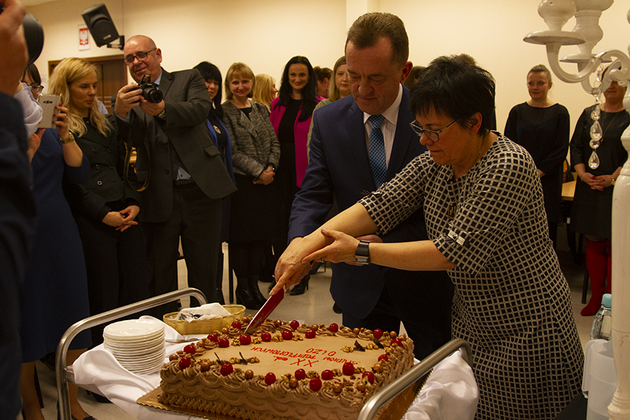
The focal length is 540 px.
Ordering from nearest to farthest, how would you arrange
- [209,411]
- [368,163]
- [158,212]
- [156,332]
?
[209,411], [156,332], [368,163], [158,212]

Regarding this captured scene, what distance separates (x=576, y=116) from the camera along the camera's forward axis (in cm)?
605

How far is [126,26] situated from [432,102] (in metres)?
8.64

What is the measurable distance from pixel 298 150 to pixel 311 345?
318 cm

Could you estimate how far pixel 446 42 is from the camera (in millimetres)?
6627

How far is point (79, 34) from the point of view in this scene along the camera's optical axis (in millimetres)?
9243

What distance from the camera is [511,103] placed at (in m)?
6.33

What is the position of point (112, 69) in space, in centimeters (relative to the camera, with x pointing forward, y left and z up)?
(903, 339, 235)

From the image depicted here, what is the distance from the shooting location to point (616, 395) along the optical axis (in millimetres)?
1042

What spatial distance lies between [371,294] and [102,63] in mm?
8751

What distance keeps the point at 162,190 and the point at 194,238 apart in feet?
1.34

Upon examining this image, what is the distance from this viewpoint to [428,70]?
1.43 meters

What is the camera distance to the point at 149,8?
28.3ft

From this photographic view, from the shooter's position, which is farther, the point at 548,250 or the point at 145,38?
the point at 145,38

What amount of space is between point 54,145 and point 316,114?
4.20 ft

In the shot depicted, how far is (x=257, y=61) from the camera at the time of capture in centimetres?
794

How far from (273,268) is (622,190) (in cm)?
410

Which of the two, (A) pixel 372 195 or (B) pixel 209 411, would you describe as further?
(A) pixel 372 195

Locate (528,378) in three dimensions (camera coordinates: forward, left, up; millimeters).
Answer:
(1443, -574, -452)

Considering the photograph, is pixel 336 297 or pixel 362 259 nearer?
pixel 362 259

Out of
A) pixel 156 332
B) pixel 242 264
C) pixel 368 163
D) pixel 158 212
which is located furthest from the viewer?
pixel 242 264

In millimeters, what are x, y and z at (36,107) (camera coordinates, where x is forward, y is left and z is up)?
(1980, 1023, 376)

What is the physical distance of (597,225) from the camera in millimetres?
4062
